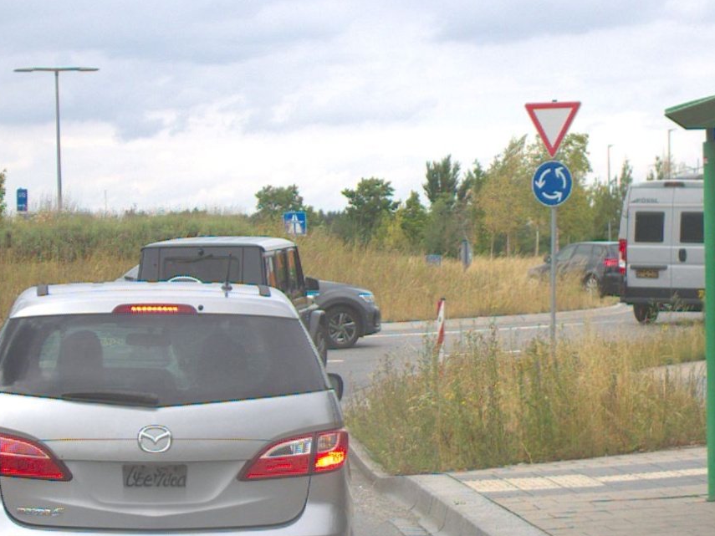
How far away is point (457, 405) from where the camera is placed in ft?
81.1

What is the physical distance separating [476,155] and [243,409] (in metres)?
26.3

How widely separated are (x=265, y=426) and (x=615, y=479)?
29.8 feet

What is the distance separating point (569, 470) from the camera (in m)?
21.8

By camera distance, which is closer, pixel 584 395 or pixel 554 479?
pixel 554 479

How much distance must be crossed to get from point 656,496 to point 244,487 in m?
7.26

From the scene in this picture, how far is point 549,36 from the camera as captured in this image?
3777 cm

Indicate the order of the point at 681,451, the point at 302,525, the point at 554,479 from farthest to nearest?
the point at 681,451, the point at 554,479, the point at 302,525

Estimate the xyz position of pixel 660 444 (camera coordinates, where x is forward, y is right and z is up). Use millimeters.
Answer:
(23249, 2439, -1413)

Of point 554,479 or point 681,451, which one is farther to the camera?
point 681,451

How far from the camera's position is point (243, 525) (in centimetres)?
1178

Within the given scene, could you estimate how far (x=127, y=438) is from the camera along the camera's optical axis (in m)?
11.7

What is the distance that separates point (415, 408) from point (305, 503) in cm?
1389

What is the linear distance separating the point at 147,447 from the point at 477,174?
26099 millimetres

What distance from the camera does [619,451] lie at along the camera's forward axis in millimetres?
23098

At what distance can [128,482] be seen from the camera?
11815 mm

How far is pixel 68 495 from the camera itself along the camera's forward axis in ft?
38.6

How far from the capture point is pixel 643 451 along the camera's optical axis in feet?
76.1

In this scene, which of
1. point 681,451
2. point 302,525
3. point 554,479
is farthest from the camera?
point 681,451

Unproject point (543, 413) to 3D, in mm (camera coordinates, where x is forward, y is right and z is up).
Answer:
(23227, 1500, -1170)

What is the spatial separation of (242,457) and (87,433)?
0.64 meters

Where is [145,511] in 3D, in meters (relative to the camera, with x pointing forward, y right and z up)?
(11.69, -0.87, -0.99)
